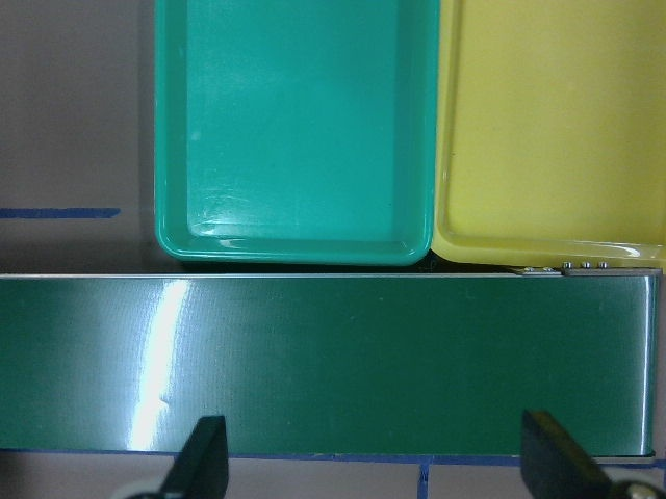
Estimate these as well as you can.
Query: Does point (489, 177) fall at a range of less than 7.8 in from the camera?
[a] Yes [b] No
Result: b
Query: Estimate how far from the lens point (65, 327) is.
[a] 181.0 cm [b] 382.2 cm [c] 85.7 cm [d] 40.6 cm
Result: d
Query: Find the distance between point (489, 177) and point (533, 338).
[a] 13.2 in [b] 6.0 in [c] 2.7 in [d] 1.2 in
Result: b
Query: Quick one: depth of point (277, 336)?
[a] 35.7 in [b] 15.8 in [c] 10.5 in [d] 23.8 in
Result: b
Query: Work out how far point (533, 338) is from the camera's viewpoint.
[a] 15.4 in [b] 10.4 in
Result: a
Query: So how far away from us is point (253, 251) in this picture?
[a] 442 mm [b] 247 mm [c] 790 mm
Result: a
